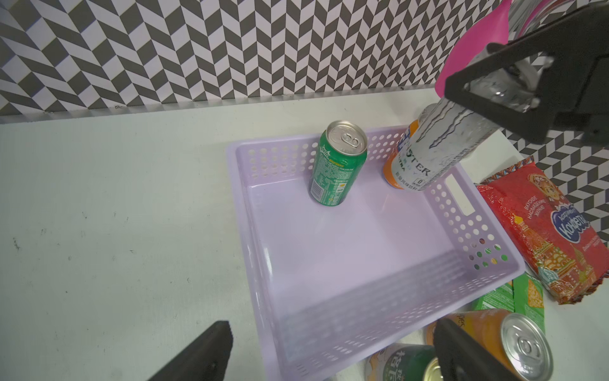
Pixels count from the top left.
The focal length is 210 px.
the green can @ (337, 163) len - 12.3 cm
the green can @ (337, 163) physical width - 6.0 cm
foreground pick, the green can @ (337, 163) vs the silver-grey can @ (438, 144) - The silver-grey can
